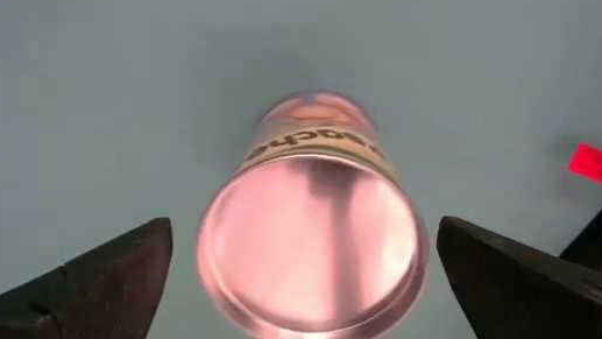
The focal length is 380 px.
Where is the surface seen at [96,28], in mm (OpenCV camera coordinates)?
(-111, -76, 198)

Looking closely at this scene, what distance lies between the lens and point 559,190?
8.28 inches

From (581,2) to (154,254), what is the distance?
20.3cm

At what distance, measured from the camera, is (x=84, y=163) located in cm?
23.6

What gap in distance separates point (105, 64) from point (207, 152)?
0.075 metres

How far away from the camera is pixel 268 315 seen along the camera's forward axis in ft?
0.439

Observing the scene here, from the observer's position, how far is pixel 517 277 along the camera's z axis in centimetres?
8.0

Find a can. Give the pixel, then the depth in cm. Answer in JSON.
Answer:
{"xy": [311, 242], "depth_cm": 13.0}

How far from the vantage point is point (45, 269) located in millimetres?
278

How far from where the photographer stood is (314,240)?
13.0cm

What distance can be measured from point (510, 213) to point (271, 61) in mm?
157

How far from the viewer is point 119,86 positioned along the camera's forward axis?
211 millimetres

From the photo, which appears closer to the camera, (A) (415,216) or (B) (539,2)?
(A) (415,216)

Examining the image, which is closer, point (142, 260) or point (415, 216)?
point (142, 260)

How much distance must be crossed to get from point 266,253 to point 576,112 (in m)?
0.169

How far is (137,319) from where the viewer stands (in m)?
0.083

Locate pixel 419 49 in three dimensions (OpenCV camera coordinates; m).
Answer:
(0.057, -0.058, 0.189)
